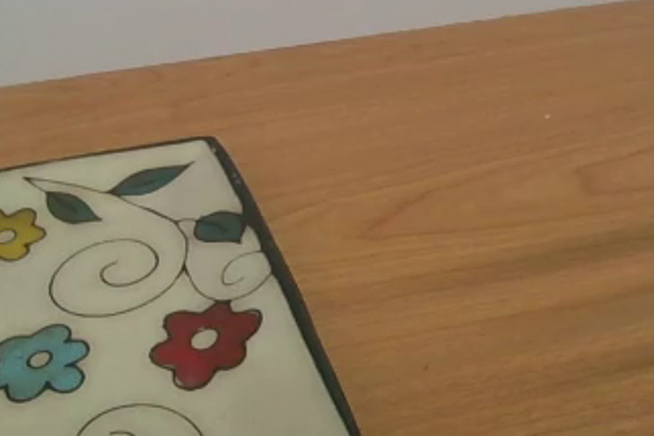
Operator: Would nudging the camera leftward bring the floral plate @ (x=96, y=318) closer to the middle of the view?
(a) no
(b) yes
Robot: b
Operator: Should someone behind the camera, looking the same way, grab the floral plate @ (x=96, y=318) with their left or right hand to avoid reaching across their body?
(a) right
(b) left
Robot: b
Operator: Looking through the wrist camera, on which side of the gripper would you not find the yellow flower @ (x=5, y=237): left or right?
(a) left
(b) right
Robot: b
